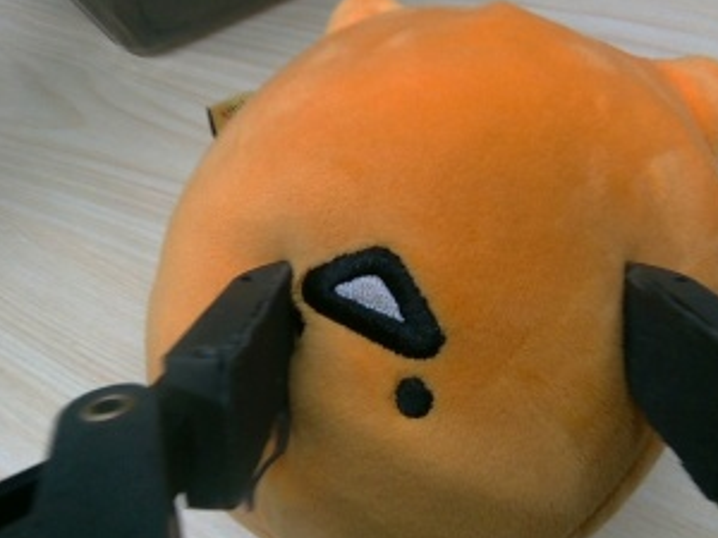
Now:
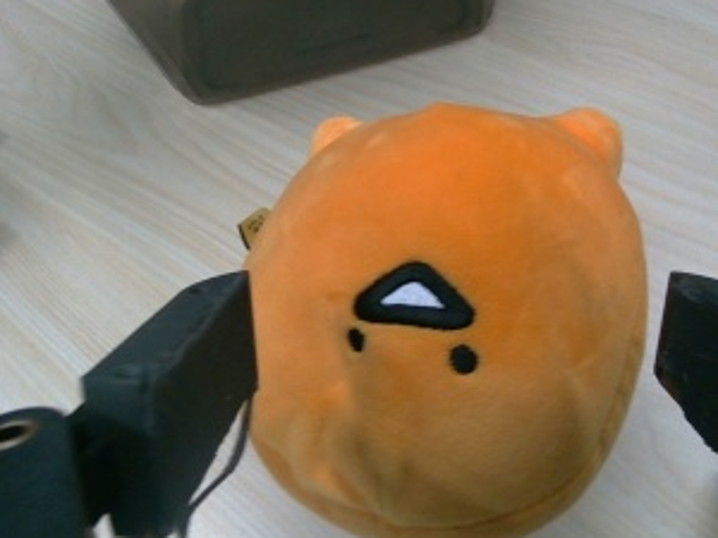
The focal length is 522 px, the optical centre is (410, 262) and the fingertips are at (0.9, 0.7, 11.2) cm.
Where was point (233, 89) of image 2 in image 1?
[184, 30]
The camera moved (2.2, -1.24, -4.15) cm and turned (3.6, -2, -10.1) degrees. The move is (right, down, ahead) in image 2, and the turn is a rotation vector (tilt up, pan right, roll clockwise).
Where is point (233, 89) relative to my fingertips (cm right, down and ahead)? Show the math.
In image 1: (184, 30)
Lens distortion: small
Without the rotation = (184, 30) rotated by (-3.6, 2, 10.1) degrees = (250, 38)
Parallax in y = 38 - 89 = -51 px
Pixels from centre = 38 - 262 = -224 px
Depth = (focal length × move down - pixels from centre × move ahead) / parallax = (522 × (-1.24) - (-224) × (-4.15)) / (-51) = (-647.28 - 929.6) / (-51) = -1576.88 / (-51) = 30.9 cm
Right of the camera = (x - centre x) × depth / focal length = (233 - 410) × 30.9 / 522 = -10.5 cm
Down from the camera = (y - centre y) × depth / focal length = (89 - 262) × 30.9 / 522 = -10.2 cm
From the fingertips = (right, down, depth) - fingertips = (-10.5, -10.2, 30.9) - (0.9, 0.7, 11.2) = (-11.4, -10.9, 19.7) cm
Between the fingers? no
